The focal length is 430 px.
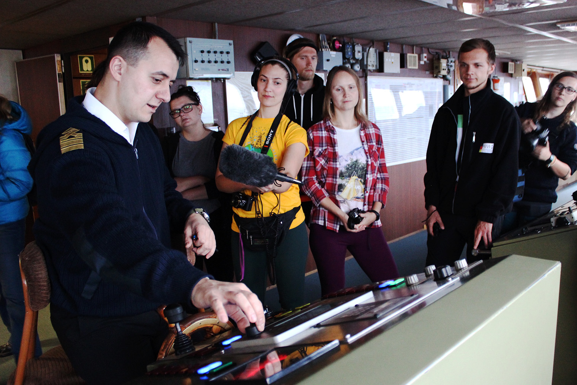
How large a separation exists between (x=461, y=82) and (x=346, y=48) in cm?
274

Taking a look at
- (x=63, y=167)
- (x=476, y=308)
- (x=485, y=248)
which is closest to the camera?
(x=476, y=308)

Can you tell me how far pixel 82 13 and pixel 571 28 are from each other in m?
4.43

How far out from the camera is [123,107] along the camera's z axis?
1.24 metres

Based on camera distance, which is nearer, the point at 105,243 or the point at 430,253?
the point at 105,243

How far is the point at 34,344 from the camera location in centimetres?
140

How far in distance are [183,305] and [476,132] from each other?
1.78 m

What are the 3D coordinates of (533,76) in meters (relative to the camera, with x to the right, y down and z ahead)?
(5.25, -2.48, 9.13)

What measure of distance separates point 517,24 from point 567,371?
11.3 ft

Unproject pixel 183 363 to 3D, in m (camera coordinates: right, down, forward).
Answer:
(-0.21, 0.34, 0.84)

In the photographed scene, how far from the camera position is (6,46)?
4.44 meters

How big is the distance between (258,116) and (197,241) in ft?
3.71

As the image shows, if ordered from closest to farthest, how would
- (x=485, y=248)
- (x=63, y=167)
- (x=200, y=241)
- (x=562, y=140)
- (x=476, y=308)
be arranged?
(x=476, y=308) → (x=63, y=167) → (x=200, y=241) → (x=485, y=248) → (x=562, y=140)

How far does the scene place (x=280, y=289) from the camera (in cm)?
226

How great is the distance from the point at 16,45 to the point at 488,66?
4.42 metres

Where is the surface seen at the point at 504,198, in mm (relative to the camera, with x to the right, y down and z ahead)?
(1128, 30, 2225)

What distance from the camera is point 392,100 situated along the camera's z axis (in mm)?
5105

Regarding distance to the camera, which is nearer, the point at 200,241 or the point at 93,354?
the point at 93,354

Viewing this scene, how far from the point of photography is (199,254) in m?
1.39

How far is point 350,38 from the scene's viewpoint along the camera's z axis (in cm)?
452

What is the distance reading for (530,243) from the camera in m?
1.78

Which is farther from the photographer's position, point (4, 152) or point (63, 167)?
point (4, 152)

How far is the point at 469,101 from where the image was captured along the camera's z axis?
2.37m
